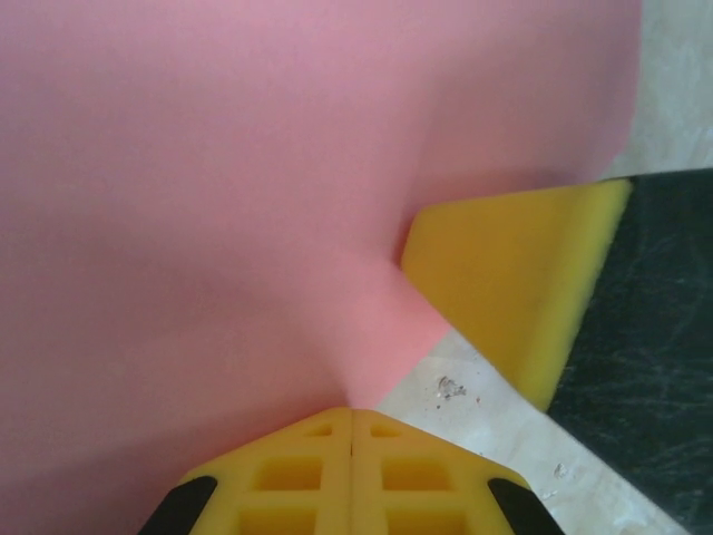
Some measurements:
Say which is nearer to the lens: the point at <588, 461> or the point at <150, 127>.
[1] the point at <588, 461>
[2] the point at <150, 127>
-> 2
Of the point at <203, 18> and the point at <520, 147>, which lies nearer to the camera?
[1] the point at <520, 147>
[2] the point at <203, 18>
-> 2
Compute the norm of the vector from the point at <401, 222> to the point at <588, 461>.
[1] 14.7 centimeters
[2] 22.7 centimeters
[3] 35.2 centimeters
-> 1
Which is at a greater distance from the camera, the point at <612, 153> or the point at <401, 222>?
[1] the point at <612, 153>
[2] the point at <401, 222>
-> 1
depth from camera for the point at <574, 479>
[1] 10.2 centimeters
[2] 49.1 centimeters
[3] 29.1 centimeters
[4] 17.2 centimeters
-> 4
